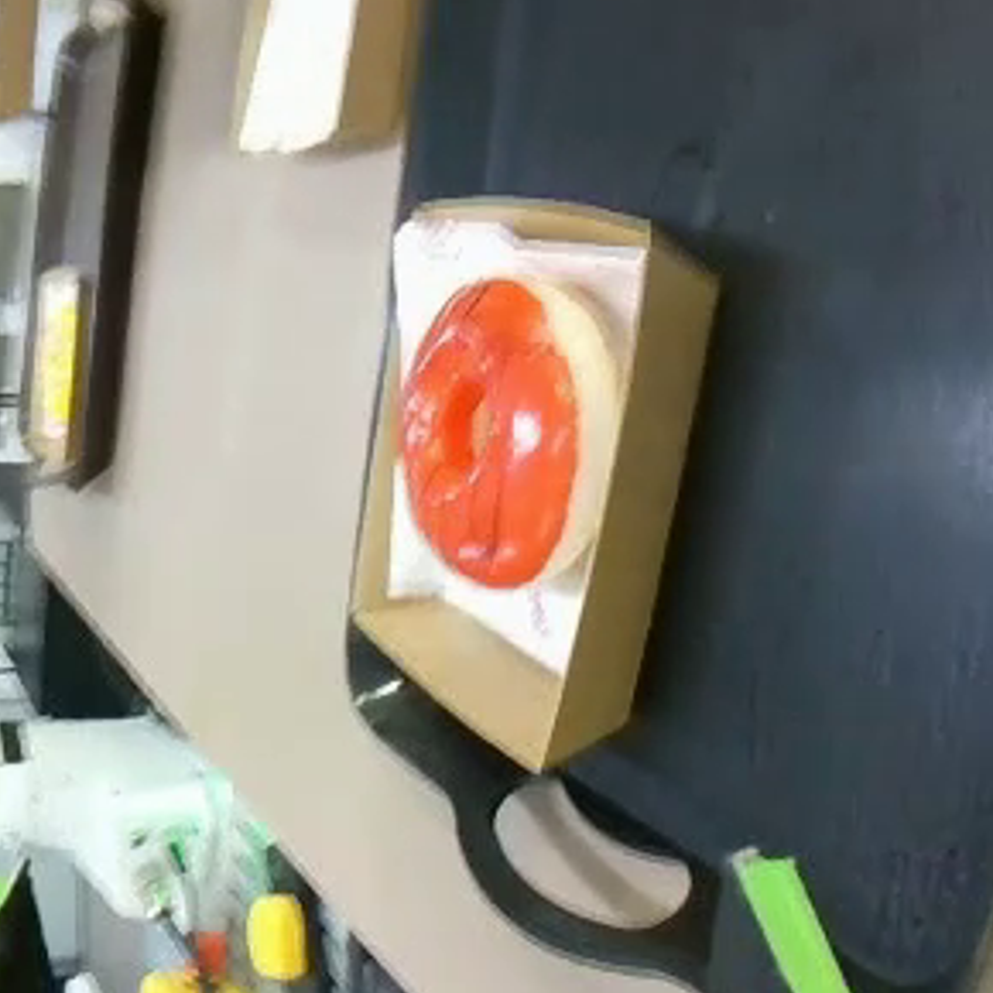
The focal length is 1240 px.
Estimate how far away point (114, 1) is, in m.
0.894
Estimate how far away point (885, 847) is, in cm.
26.2
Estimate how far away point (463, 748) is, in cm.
41.3
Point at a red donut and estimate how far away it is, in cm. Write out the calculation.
Position in the image: (511, 374)
Opposite edges: (489, 583), (523, 284)
Size in pixels = √((523 - 489)² + (583 - 284)²) = 301 px
Real size ≈ 8.6 cm
Depth = focal length × real size / size in pixels = 1240 × 8.6 / 301 = 35.4 cm
